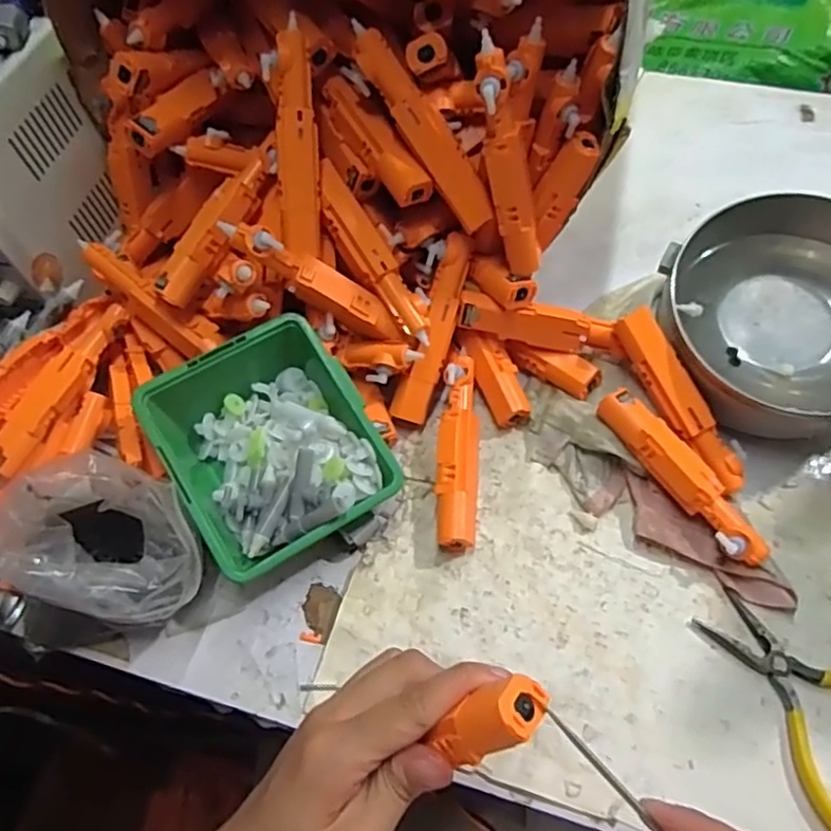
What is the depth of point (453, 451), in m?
0.394
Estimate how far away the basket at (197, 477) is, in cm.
38.4
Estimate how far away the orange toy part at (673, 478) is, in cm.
39.1
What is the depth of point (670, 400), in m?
0.389
